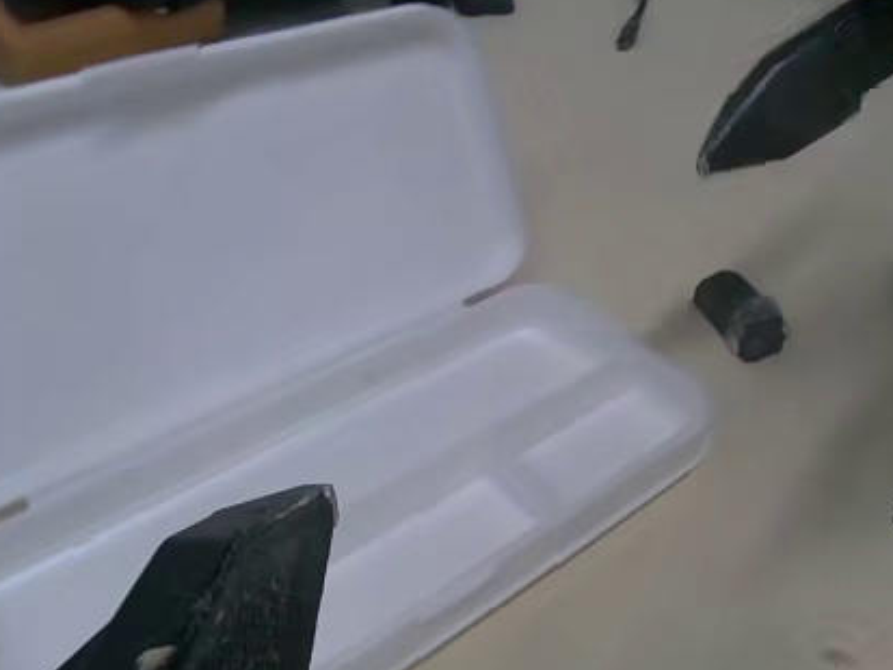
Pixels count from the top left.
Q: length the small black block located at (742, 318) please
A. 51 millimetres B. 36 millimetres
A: B
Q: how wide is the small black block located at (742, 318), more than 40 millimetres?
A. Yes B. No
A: B
